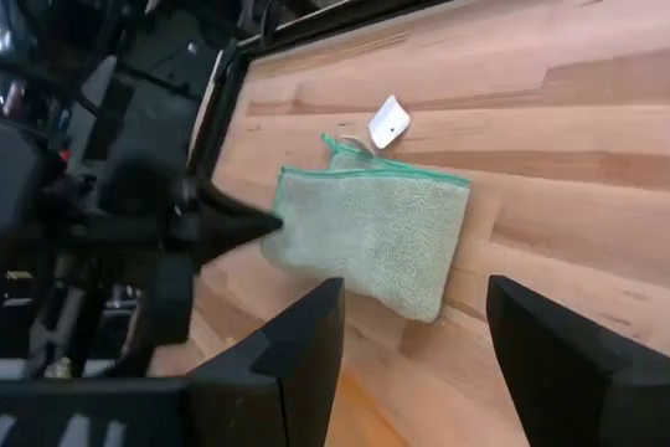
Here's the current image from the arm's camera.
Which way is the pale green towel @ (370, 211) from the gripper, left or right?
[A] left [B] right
A
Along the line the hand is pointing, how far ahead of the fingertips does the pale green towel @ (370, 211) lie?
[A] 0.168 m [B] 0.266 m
A
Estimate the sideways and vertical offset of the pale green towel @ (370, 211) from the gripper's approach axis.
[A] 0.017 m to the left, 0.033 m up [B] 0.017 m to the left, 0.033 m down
B
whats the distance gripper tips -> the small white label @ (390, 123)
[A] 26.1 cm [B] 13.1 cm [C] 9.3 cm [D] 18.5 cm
A
